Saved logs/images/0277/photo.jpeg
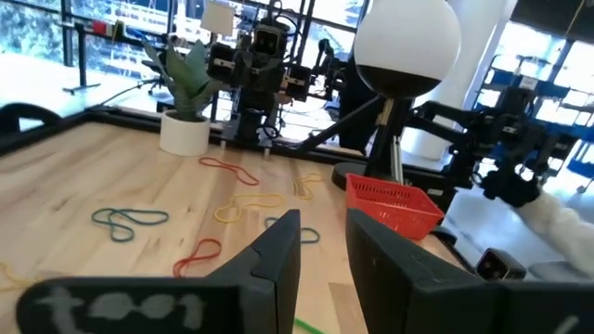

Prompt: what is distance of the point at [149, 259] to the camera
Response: roughly 33.4 cm

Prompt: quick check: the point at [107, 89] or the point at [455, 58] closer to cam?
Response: the point at [455, 58]

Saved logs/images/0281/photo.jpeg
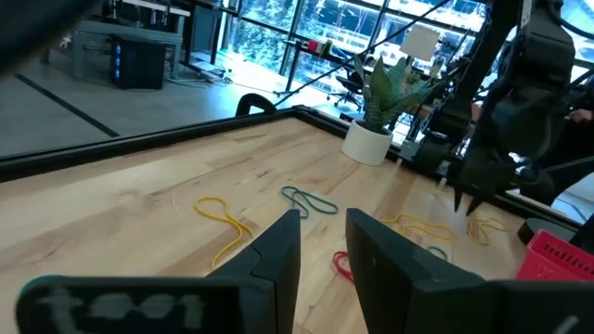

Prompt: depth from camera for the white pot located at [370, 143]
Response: roughly 64.6 cm

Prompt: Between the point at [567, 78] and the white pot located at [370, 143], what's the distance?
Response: roughly 33.4 cm

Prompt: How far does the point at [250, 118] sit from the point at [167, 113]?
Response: roughly 251.1 cm

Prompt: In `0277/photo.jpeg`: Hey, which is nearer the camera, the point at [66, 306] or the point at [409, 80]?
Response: the point at [66, 306]

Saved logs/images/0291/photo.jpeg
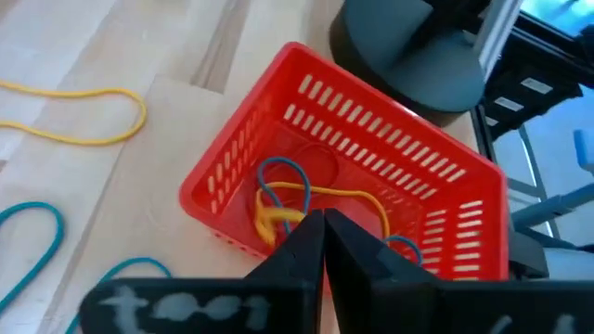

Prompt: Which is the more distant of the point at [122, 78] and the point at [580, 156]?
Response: the point at [580, 156]

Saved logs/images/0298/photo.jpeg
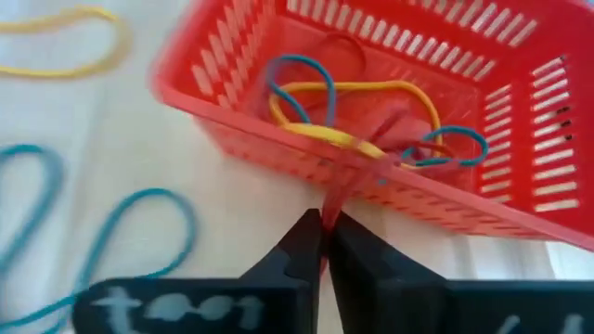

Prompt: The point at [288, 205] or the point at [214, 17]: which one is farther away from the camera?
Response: the point at [288, 205]

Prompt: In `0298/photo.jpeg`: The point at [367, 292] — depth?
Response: roughly 6.4 cm

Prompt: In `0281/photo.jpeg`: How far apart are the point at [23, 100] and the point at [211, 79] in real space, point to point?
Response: roughly 220.2 cm

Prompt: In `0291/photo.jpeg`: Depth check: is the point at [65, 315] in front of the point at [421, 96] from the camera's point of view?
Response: yes

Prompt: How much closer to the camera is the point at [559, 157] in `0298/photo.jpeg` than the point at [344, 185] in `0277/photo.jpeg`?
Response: 52.9 cm

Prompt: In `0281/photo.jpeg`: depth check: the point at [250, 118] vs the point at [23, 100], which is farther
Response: the point at [23, 100]

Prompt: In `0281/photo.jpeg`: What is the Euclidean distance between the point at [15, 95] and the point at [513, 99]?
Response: roughly 320.4 cm

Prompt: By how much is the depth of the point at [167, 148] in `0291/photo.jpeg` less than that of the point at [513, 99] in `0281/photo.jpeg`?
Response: 19.2 cm

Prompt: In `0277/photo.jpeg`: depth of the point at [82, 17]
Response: roughly 324.8 cm

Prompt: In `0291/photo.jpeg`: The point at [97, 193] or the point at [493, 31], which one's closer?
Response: the point at [97, 193]

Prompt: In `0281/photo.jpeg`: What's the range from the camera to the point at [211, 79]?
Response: roughly 417.2 cm

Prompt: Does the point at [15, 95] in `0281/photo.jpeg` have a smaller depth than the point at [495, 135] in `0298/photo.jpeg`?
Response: no

